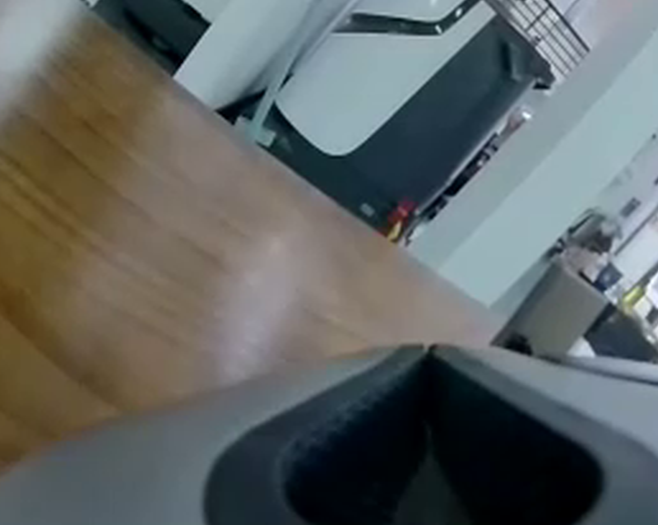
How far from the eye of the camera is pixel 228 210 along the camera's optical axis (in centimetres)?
31.8

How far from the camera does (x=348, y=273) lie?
1.237 feet

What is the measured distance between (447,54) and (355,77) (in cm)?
31.1

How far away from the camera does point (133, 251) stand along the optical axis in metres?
0.22

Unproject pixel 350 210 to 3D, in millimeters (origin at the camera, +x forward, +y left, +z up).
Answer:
(1290, -70, 172)

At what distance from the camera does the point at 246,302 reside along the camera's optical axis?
260 millimetres

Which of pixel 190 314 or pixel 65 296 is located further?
pixel 190 314

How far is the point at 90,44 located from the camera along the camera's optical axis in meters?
0.32

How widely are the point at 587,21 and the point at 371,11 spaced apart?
6036 millimetres

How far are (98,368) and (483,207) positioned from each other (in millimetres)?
926

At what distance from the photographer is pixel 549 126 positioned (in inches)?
33.11

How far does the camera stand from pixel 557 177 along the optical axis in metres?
0.81

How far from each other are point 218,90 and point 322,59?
1.191 feet

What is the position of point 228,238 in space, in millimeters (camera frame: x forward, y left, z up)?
(292, 75, 16)

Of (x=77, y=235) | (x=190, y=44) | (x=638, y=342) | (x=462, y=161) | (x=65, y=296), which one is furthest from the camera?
(x=190, y=44)

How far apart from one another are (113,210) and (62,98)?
0.11 meters

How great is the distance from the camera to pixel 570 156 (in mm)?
787

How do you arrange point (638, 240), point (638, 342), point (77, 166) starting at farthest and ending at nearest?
point (638, 240), point (638, 342), point (77, 166)

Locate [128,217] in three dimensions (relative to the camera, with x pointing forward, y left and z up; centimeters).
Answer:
(23.7, 12.5, 2.3)

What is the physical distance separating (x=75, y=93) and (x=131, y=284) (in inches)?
7.01

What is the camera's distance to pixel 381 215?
1293 mm

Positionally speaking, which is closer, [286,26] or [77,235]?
[77,235]

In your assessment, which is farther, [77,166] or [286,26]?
[286,26]
